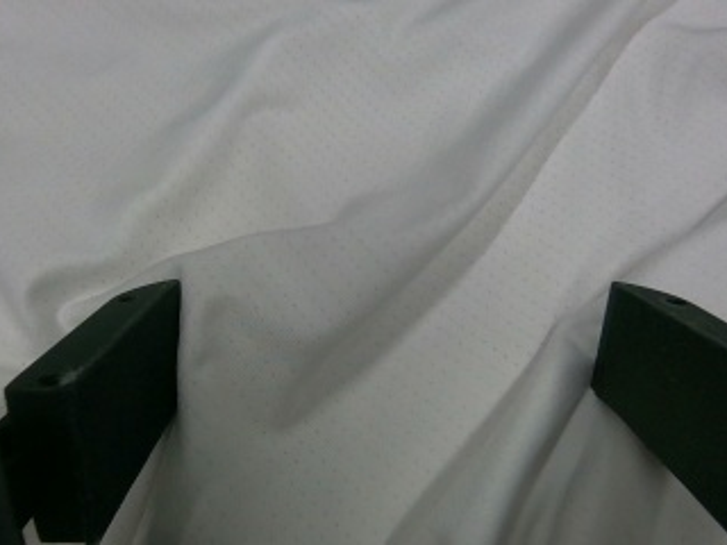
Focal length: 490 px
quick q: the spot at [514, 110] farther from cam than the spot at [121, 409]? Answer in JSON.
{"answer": true}

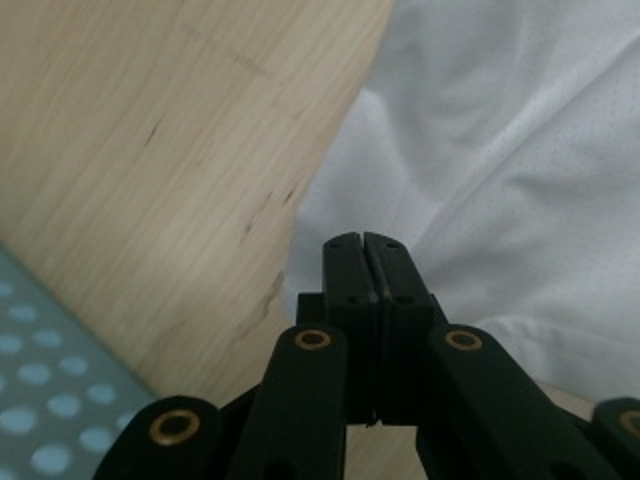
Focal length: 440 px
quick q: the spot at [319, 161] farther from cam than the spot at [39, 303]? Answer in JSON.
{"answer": false}

